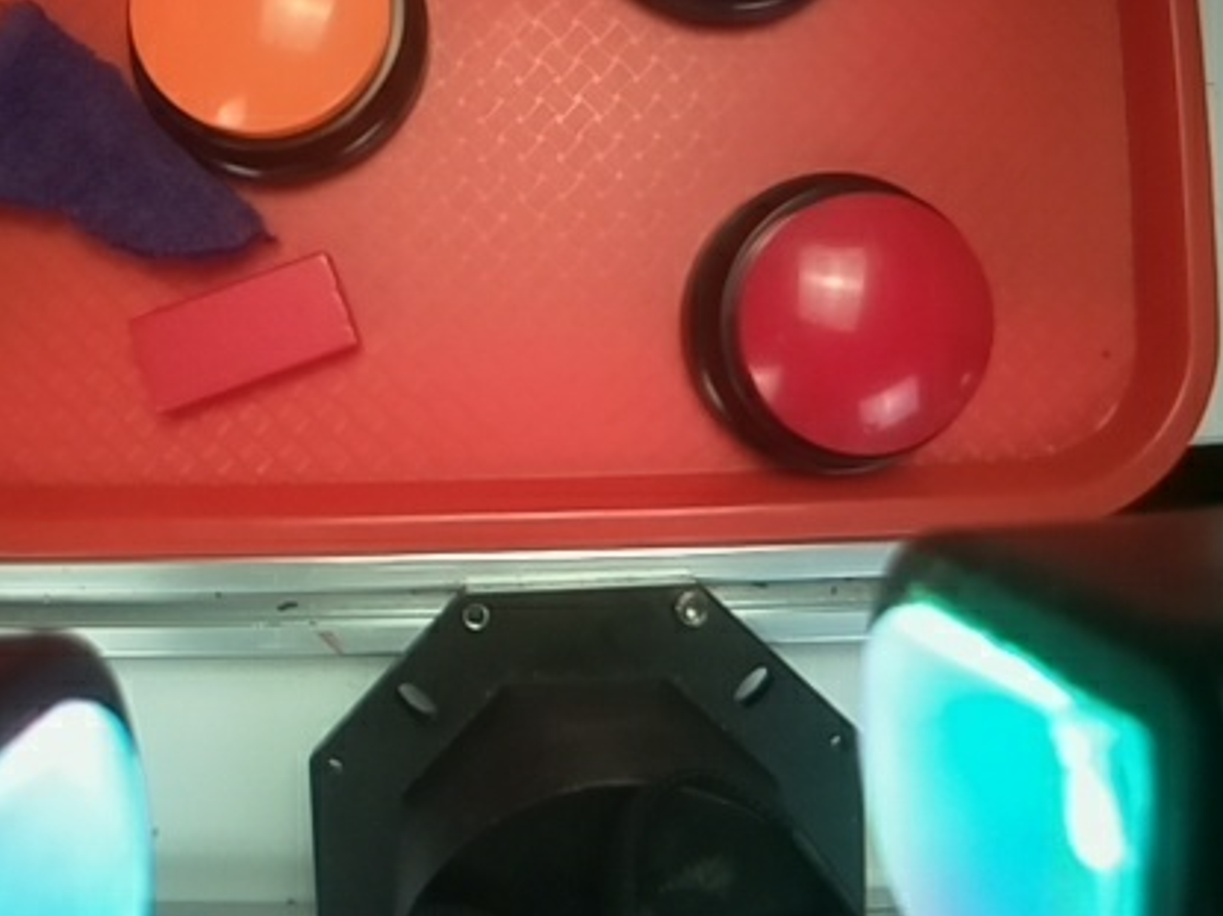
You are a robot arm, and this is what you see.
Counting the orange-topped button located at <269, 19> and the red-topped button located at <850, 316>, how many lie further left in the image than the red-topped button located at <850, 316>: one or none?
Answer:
one
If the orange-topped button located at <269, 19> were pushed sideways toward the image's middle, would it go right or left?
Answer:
right
